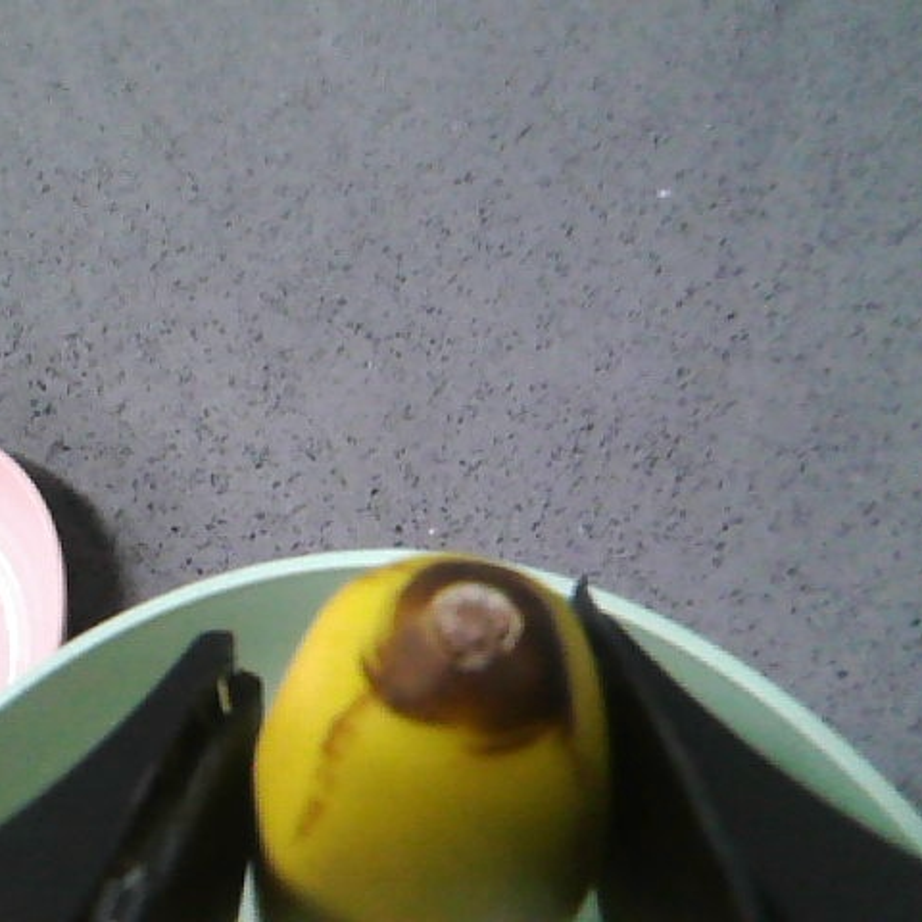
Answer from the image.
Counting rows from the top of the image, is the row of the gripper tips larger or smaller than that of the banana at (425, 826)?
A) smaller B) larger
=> A) smaller
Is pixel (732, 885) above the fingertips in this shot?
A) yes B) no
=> B) no
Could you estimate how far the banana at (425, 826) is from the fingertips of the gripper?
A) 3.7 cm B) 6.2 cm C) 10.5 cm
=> A) 3.7 cm
